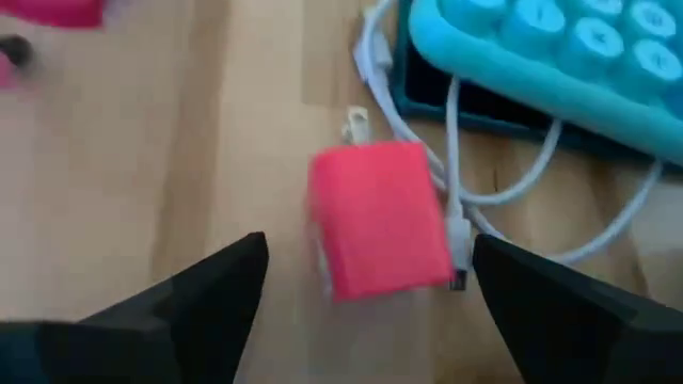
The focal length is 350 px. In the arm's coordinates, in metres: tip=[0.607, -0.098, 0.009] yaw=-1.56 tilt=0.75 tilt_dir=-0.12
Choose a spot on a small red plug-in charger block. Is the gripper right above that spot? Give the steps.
Small red plug-in charger block: pixel (380, 218)
Going straight down, the gripper lands at: (373, 249)
Error right in the image ~ -0.001 m
Error up in the image ~ 0.005 m
Image right, in the arm's axes = (cos(yaw), sin(yaw)) = (cos(-1.56), sin(-1.56)) = (0.011, -1.000)
Image up, in the arm's axes = (-sin(yaw), cos(yaw)) = (1.000, 0.011)
Move = error right * image right + error up * image up = -0.001 * (0.011, -1.000) + 0.005 * (1.000, 0.011) = (0.005, 0.001) m
Target = tip + move = (0.607, -0.098) + (0.005, 0.001) = (0.612, -0.097) m
Length of the move = sqrt(0.005**2 + 0.001**2) = 0.005 m
Lined up (within 0.02 m)? 0.005 < 0.02, so yes
